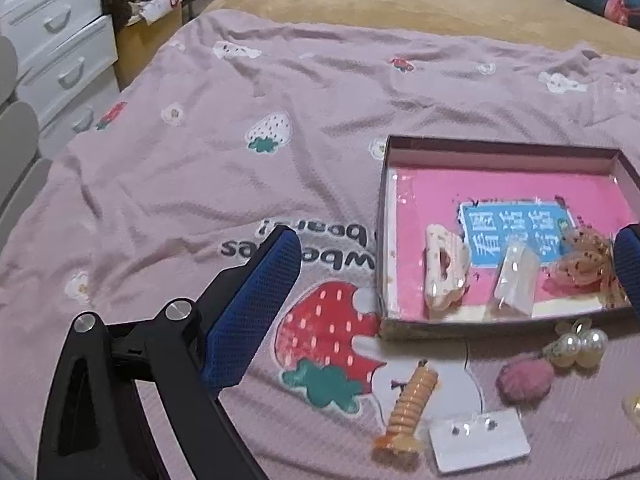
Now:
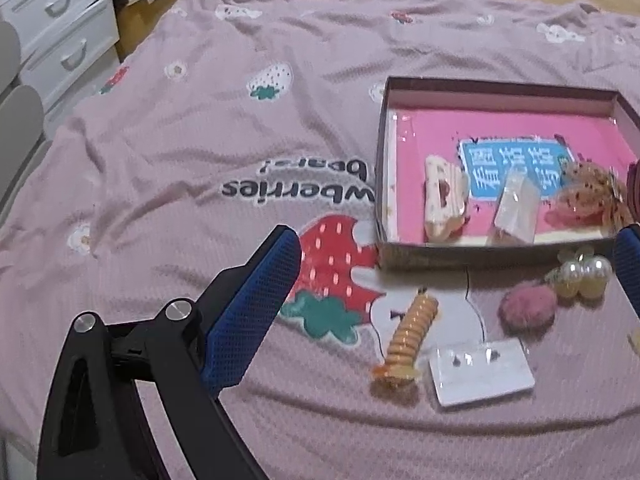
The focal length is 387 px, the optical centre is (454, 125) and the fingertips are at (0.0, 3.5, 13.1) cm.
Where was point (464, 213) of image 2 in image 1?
[464, 284]
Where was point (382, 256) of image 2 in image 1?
[383, 327]
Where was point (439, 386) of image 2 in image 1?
[439, 453]
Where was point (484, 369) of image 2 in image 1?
[482, 438]
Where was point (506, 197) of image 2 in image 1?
[506, 268]
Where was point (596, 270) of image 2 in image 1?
[593, 343]
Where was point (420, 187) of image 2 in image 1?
[420, 254]
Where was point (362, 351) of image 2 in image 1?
[364, 421]
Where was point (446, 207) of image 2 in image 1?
[446, 279]
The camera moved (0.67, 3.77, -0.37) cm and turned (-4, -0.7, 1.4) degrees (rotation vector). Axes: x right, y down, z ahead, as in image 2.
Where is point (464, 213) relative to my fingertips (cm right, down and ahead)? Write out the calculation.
In image 1: (464, 284)
Lens distortion: too large to triangulate
Depth ≈ 30.9 cm
Right of the camera ≈ 0.8 cm
Down from the camera ≈ 7.2 cm
From the fingertips = (right, down, depth) − fingertips = (0.8, 7.2, 30.9) − (0.0, 3.5, 13.1) = (0.8, 3.7, 17.8) cm
If I closed now, would that point be between the fingertips? no
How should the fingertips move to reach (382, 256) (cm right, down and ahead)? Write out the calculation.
In image 1: (383, 327)
Lens distortion: too large to triangulate
Depth ≈ 26.8 cm
Right of the camera ≈ -5.2 cm
Down from the camera ≈ 9.6 cm
From the fingertips = (right, down, depth) − fingertips = (-5.2, 9.6, 26.8) − (0.0, 3.5, 13.1) = (-5.2, 6.1, 13.7) cm
If I closed now, would that point be between the fingertips? no
